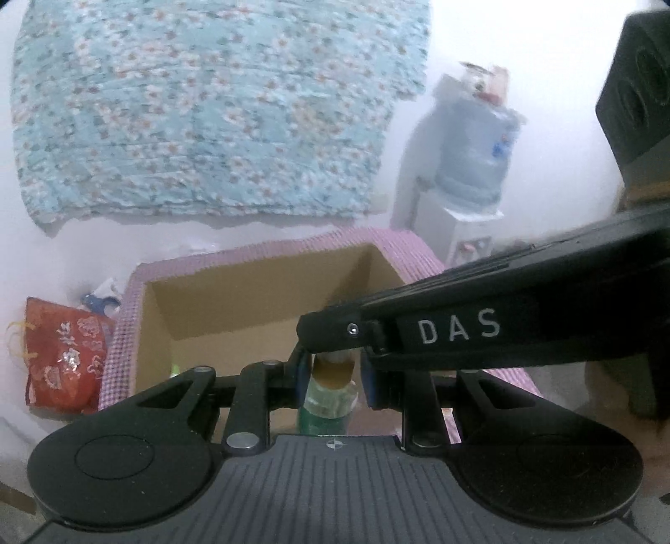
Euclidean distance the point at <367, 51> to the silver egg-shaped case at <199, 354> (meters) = Not in frame
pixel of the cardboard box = <251, 306>
